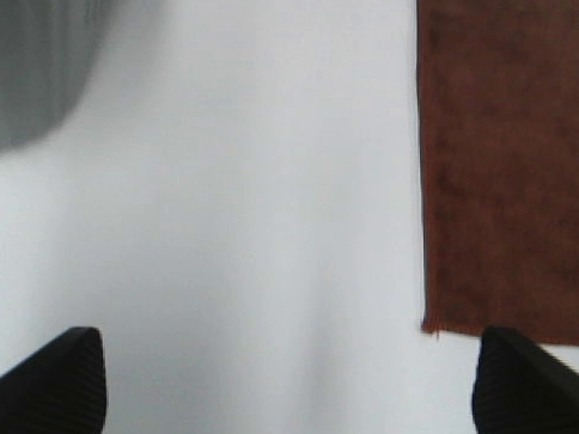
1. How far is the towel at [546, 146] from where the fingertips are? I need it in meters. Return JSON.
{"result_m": 0.297}
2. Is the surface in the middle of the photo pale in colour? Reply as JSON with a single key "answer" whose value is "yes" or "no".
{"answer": "yes"}
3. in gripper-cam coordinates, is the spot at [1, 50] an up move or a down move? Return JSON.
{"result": "up"}
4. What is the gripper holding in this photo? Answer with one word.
Nothing
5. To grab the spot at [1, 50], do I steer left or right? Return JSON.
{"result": "left"}
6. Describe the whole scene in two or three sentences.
A pale, smooth surface fills most of the view, with a reddish-brown cloth lying flat along the right side. Part of a greyish object with a rounded lower edge shows in the top left corner. Two dark gripper fingertips appear at the bottom corners, spread apart.
